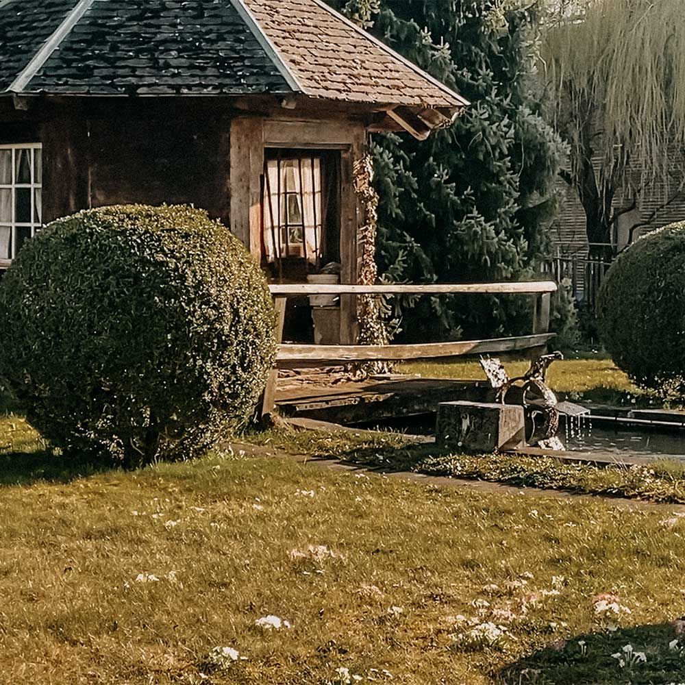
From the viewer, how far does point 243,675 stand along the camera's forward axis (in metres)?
5.09

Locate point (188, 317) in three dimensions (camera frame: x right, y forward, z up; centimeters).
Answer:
(-110, 886, 18)

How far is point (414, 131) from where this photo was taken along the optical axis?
50.2 feet

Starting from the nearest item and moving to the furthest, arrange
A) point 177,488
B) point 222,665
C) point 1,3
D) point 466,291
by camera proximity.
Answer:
1. point 222,665
2. point 177,488
3. point 466,291
4. point 1,3

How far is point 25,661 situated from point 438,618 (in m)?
1.86

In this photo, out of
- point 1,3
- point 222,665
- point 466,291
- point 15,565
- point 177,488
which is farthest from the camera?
point 1,3

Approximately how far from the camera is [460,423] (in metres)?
9.77

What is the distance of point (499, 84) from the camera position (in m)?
20.1

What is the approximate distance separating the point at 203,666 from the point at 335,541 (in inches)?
79.8

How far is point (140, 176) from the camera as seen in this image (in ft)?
43.7

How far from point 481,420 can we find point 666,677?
188 inches

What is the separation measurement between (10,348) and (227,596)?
366 centimetres

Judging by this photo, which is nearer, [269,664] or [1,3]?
[269,664]

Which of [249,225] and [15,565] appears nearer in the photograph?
[15,565]

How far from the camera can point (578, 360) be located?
18.9 meters

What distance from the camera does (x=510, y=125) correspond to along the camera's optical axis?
65.5 feet

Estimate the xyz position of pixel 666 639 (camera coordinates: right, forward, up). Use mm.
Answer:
(1416, 5449, -1297)

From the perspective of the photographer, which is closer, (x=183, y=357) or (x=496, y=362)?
(x=183, y=357)

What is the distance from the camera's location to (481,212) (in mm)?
19688

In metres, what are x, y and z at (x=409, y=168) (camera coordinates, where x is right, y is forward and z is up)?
(1.05, 19.45, 2.72)

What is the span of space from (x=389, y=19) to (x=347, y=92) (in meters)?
6.28

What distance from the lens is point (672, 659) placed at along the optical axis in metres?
5.16

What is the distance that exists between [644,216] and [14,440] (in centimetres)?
2099
